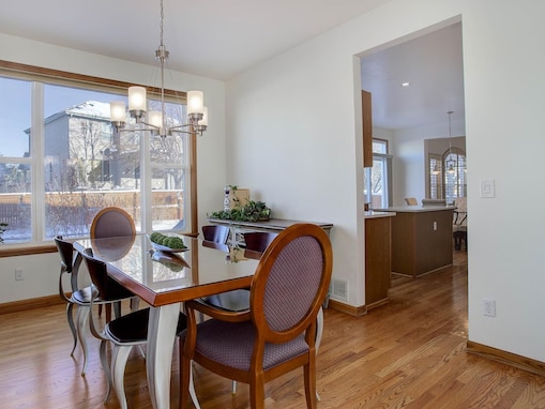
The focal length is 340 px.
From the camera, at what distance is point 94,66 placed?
3.68 metres

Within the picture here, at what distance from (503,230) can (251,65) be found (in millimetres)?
3267

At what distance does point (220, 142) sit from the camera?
4.80 m

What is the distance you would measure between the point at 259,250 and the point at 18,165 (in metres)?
2.84

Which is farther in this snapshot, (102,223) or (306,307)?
(102,223)

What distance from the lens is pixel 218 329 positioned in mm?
1622

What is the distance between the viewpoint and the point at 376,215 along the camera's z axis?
11.5ft

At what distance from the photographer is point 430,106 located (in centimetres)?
657

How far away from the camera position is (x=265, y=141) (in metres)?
4.21

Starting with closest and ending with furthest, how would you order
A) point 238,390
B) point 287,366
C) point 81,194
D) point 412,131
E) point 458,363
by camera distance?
point 287,366
point 238,390
point 458,363
point 81,194
point 412,131

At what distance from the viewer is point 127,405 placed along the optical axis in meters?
1.81

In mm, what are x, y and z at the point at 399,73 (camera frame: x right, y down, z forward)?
(1714, -1785, 4659)

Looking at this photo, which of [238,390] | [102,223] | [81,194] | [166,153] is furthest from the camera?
[166,153]

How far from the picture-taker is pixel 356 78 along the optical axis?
317 cm

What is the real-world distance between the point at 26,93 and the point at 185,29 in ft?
5.99

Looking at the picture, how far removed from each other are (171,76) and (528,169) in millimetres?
3836

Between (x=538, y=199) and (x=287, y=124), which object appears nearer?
(x=538, y=199)

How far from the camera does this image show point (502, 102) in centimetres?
231

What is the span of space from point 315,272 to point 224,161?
11.9ft

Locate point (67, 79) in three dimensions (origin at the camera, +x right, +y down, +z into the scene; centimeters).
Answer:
(-225, -137, 348)

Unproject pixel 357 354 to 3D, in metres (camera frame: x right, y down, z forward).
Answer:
(0.58, 1.05, 2.43)

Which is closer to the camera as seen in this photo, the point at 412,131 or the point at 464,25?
the point at 464,25

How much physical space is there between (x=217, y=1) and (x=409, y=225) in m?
3.43
